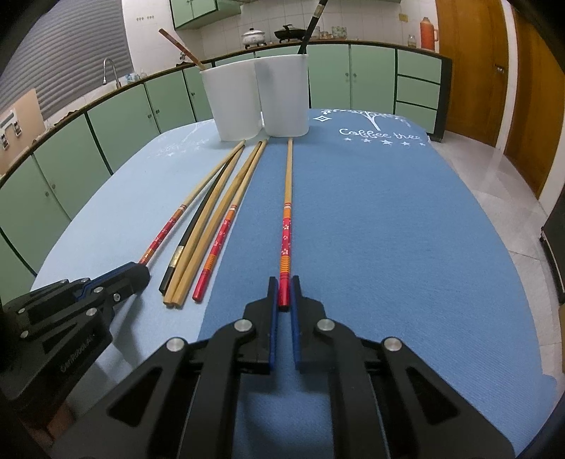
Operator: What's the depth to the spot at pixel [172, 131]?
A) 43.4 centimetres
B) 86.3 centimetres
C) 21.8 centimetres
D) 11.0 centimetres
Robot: A
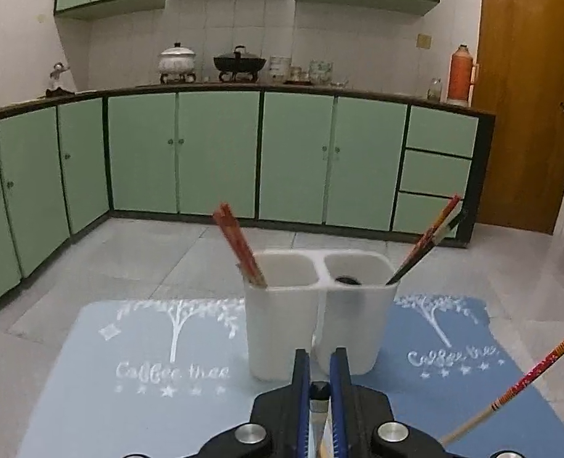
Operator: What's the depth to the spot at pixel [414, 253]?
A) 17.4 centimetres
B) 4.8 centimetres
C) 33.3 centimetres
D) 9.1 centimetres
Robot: C
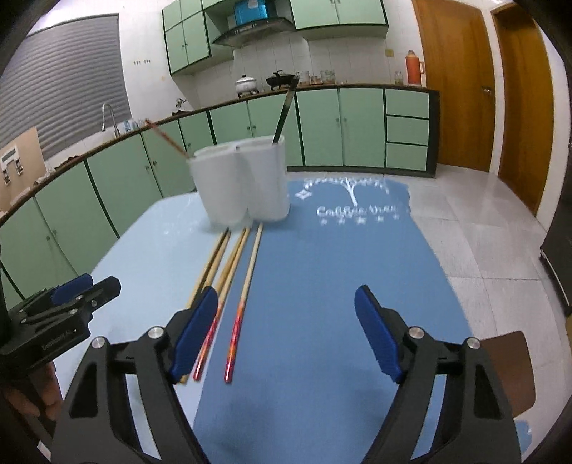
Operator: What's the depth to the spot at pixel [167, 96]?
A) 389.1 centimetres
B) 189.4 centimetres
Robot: B
